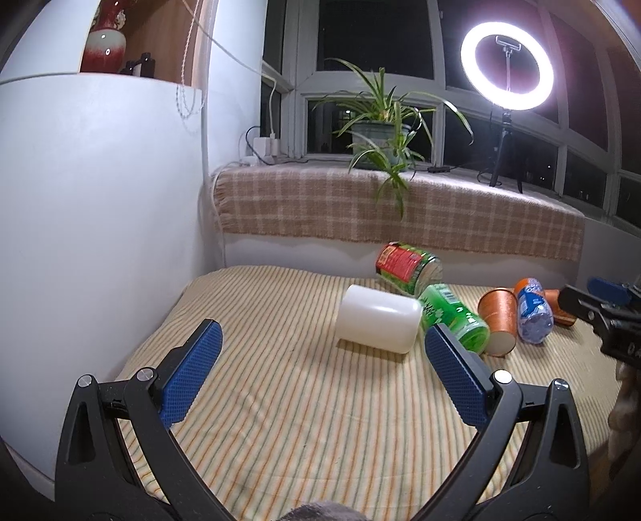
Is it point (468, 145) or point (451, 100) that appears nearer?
point (451, 100)

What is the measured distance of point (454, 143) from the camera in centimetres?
102.0

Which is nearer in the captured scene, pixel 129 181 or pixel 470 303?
pixel 129 181

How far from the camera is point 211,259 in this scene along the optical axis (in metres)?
0.543

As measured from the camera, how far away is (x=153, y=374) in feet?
0.203

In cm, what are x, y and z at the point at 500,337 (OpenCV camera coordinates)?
(23.4, 11.0, 24.7)

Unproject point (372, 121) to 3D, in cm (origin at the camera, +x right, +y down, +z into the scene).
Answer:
(11.4, -29.4, 48.4)

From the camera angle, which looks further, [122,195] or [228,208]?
[228,208]

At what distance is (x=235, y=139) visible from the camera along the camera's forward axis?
1.872 ft

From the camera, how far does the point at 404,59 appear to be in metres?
0.884

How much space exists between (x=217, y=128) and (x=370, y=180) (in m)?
0.366

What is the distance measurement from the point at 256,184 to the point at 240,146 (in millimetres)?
224

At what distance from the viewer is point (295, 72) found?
954mm

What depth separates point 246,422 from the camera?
0.196 metres

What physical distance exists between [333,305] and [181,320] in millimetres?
241

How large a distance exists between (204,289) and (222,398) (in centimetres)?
25.1

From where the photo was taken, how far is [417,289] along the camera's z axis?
362mm

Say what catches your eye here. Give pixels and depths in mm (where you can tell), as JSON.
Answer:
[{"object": "white cup", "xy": [379, 318], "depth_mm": 273}, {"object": "white wall", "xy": [100, 220]}]
